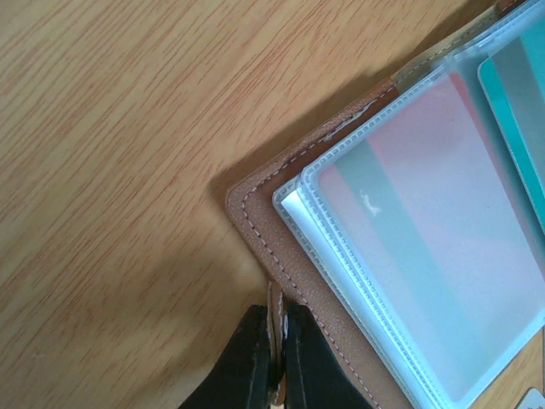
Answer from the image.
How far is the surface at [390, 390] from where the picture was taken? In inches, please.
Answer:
The distance between the lens and the surface at [390, 390] is 4.3 inches.
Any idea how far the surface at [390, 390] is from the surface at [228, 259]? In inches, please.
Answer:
Going straight from the surface at [390, 390] to the surface at [228, 259] covers 2.6 inches.
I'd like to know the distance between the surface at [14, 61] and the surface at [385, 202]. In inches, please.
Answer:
The surface at [14, 61] and the surface at [385, 202] sit about 3.6 inches from each other.
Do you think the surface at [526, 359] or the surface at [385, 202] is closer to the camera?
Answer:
Depth-wise, of the surface at [526, 359] and the surface at [385, 202], the nearer is the surface at [385, 202].
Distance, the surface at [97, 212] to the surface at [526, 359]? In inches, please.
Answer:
Going straight from the surface at [97, 212] to the surface at [526, 359] covers 6.3 inches.
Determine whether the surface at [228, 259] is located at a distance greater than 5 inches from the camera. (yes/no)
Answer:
no
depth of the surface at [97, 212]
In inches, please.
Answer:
Along the camera's viewing axis, the surface at [97, 212] is 3.3 inches out.
